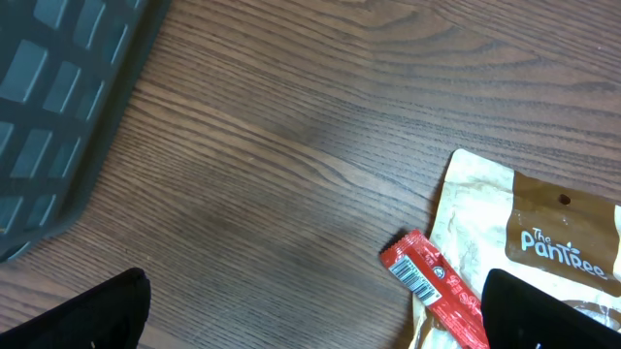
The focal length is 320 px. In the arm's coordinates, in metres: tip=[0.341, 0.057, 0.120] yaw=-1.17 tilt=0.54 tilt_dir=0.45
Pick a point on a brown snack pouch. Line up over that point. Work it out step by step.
Brown snack pouch: pixel (518, 224)
Where the gripper would land: (315, 238)
Error right in the picture ≈ 0.130 m
Error up in the picture ≈ 0.013 m
Picture right, in the arm's axes = (cos(yaw), sin(yaw)) = (cos(-1.17), sin(-1.17)) = (0.390, -0.921)
Picture up, in the arm's axes = (-sin(yaw), cos(yaw)) = (0.921, 0.390)
Move = error right · picture right + error up · picture up = 0.130 · (0.390, -0.921) + 0.013 · (0.921, 0.390) = (0.063, -0.115) m
Goal = tip + move = (0.341, 0.057) + (0.063, -0.115) = (0.404, -0.058) m
Length of the move = √(0.063² + (-0.115)²) = 0.131 m
Lined up already (within 0.02 m)? 0.131 ≥ 0.02, so no
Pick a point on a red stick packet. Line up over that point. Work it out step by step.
Red stick packet: pixel (412, 260)
Where the gripper would land: (315, 238)
Error right in the picture ≈ 0.064 m
Error up in the picture ≈ -0.012 m
Picture right, in the arm's axes = (cos(yaw), sin(yaw)) = (cos(-1.17), sin(-1.17)) = (0.390, -0.921)
Picture up, in the arm's axes = (-sin(yaw), cos(yaw)) = (0.921, 0.390)
Move = error right · picture right + error up · picture up = 0.064 · (0.390, -0.921) + (-0.012) · (0.921, 0.390) = (0.014, -0.064) m
Goal = tip + move = (0.341, 0.057) + (0.014, -0.064) = (0.355, -0.007) m
Length of the move = √(0.014² + (-0.064)²) = 0.066 m
Lined up already (within 0.02 m)? 0.066 ≥ 0.02, so no
